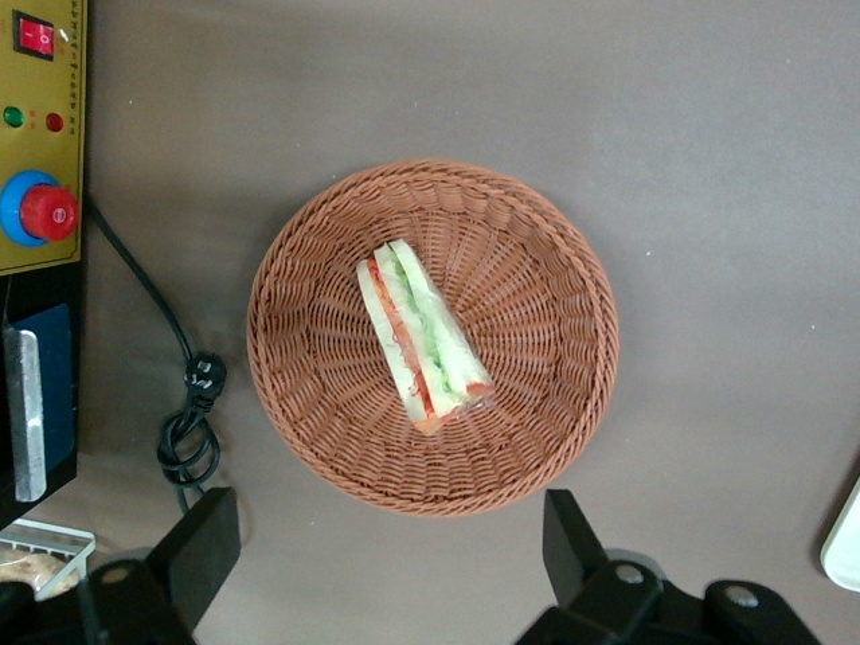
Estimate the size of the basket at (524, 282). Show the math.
Real span ≈ 29.0 cm
Edges: (247, 337), (617, 337)
Span in the image = 617 - 247 = 370 px
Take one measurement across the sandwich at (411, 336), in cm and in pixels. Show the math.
Real span ≈ 5.8 cm
Edges: (384, 353), (452, 314)
Span in the image = √((452 - 384)² + (353 - 314)²) = 78 px
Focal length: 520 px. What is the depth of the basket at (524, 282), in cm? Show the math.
Depth = focal length × real span / span in the image = 520 × 29.0 / 370 = 40.8 cm
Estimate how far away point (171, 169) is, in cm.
44.6
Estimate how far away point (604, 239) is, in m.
0.427
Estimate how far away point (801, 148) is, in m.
0.394
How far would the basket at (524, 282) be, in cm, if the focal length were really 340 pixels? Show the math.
Depth = focal length × real span / span in the image = 340 × 29.0 / 370 = 26.6 cm
